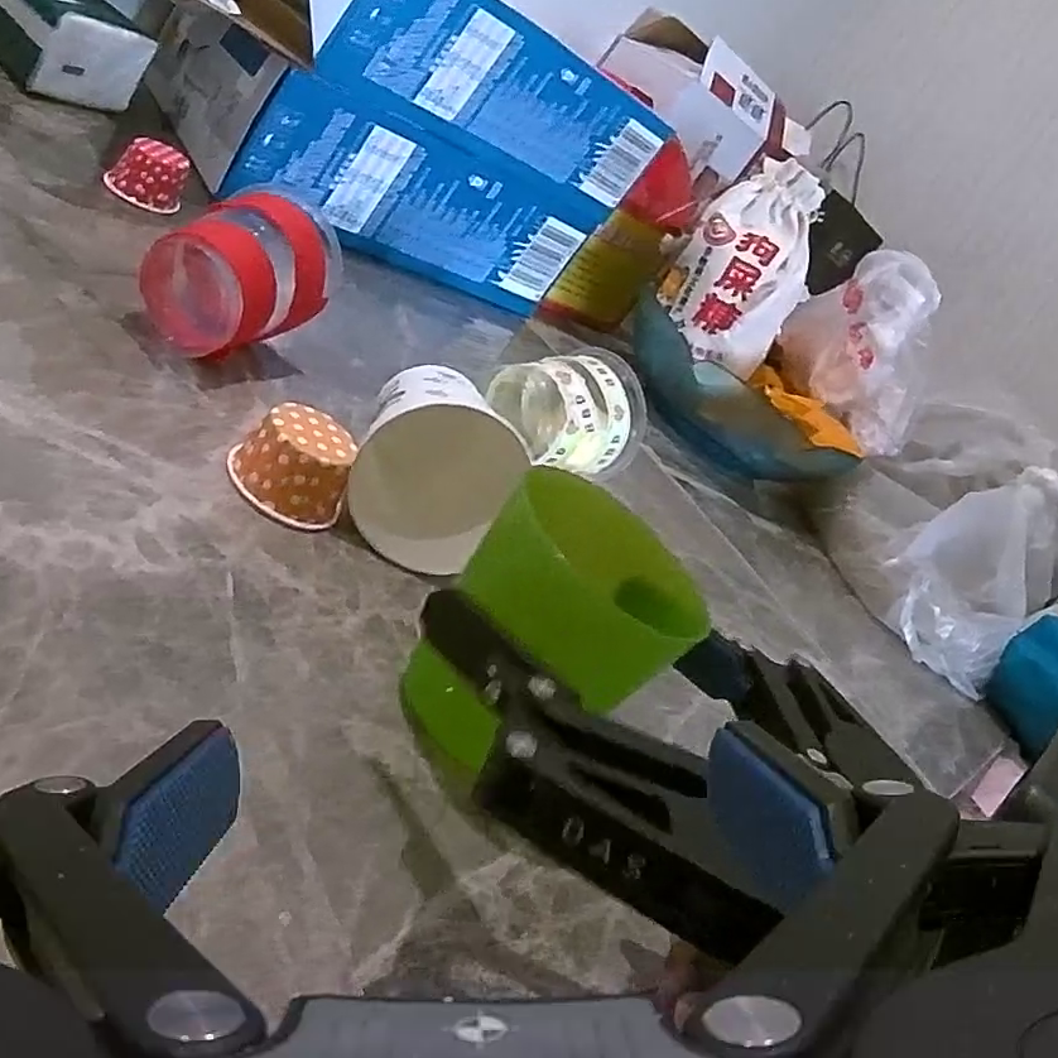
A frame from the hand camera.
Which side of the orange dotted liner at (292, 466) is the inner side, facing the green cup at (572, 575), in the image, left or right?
Right.
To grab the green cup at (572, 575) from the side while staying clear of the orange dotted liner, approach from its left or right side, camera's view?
Right.
